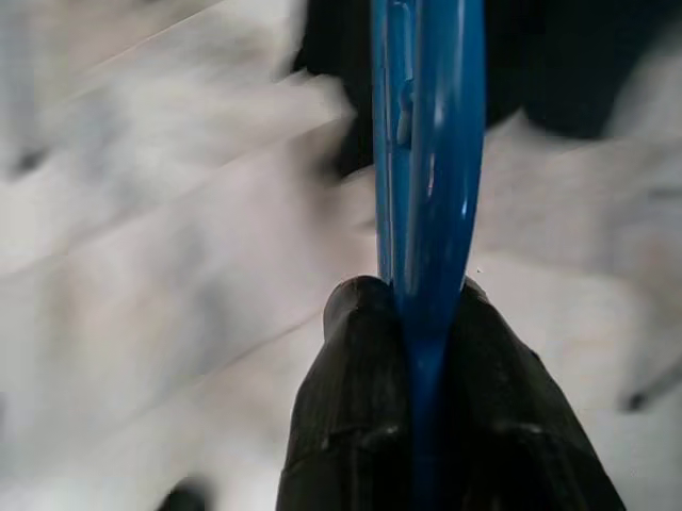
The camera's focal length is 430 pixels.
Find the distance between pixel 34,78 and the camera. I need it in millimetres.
783 mm.

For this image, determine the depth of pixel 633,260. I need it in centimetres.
85.1 cm.

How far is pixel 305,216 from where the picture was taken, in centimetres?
76.6 cm.

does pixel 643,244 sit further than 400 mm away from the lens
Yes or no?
Yes.

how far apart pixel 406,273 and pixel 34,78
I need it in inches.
38.0 in.

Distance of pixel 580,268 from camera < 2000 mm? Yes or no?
Yes.

